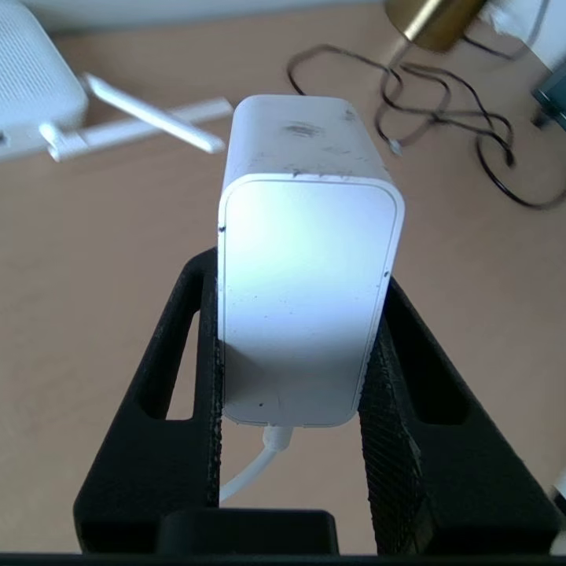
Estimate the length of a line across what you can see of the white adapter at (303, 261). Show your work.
Real size ≈ 3.2 cm
Edges: (219, 258), (392, 265)
Size in pixels = √((392 − 219)² + (265 − 258)²) = 173 px
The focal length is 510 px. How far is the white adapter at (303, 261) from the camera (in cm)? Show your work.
Depth = focal length × real size / size in pixels = 510 × 3.2 / 173 = 9.4 cm
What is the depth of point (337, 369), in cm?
10.7
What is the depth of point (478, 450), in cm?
7.6
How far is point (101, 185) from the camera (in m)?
0.426
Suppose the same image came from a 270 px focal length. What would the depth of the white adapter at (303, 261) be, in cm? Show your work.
Depth = focal length × real size / size in pixels = 270 × 3.2 / 173 = 5.0 cm
